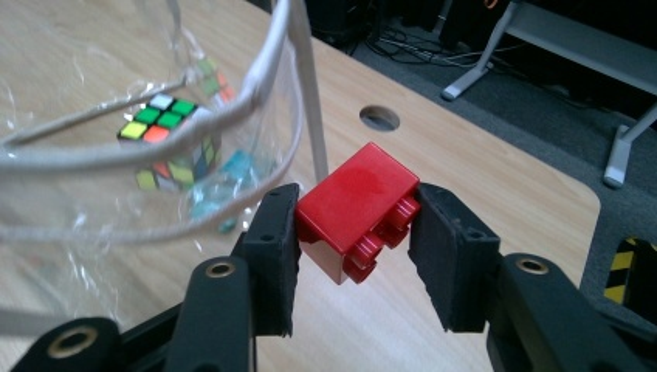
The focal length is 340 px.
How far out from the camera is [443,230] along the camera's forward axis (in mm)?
78

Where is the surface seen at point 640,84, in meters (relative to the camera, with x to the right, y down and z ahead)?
(1.403, -0.456, 1.507)

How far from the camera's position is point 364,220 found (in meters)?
0.09

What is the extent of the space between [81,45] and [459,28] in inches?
80.18

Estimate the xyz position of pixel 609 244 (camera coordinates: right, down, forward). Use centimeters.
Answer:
(104.1, 21.4, 123.8)

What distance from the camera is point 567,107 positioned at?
1805 millimetres

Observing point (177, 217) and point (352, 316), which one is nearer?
point (352, 316)

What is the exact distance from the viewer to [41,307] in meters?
0.22

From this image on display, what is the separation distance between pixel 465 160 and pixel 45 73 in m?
0.48

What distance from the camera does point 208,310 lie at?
0.183ft

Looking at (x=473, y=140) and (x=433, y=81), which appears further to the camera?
(x=433, y=81)

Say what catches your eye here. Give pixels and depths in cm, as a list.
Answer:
- bag (93,216): 26.8 cm
- red brick (358,208): 9.0 cm

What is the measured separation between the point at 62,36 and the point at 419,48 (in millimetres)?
1878

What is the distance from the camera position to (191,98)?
377mm

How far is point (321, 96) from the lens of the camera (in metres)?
0.42

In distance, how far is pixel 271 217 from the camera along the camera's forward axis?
0.267ft

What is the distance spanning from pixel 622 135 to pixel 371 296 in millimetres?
1990

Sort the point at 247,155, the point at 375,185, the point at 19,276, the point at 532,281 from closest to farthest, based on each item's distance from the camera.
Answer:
the point at 532,281 → the point at 375,185 → the point at 19,276 → the point at 247,155
